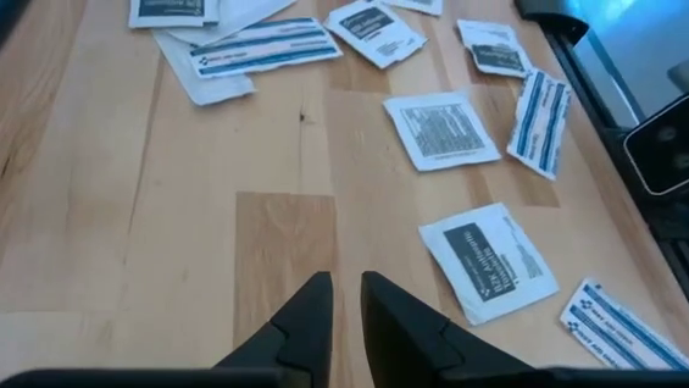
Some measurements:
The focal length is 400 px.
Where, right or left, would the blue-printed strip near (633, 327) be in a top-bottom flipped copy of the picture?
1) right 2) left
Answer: 1
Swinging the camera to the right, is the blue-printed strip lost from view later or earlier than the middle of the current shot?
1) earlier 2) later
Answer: 2
